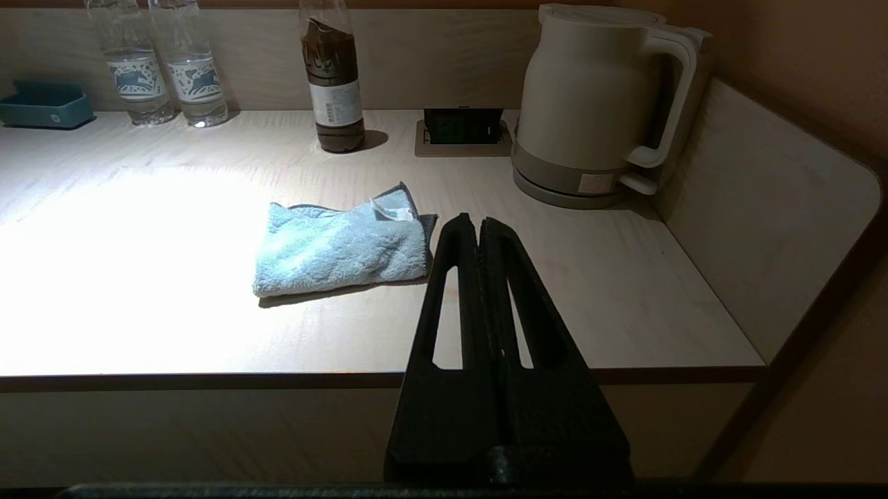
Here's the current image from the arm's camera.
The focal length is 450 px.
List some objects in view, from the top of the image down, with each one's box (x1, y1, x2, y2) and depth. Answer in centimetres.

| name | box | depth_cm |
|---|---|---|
| clear water bottle | [149, 0, 228, 128] | 61.0 |
| clear water bottle | [85, 0, 174, 125] | 61.0 |
| beige electric kettle | [512, 3, 711, 209] | 42.2 |
| teal plastic tray | [0, 81, 95, 129] | 67.7 |
| light blue towel | [253, 183, 437, 298] | 39.7 |

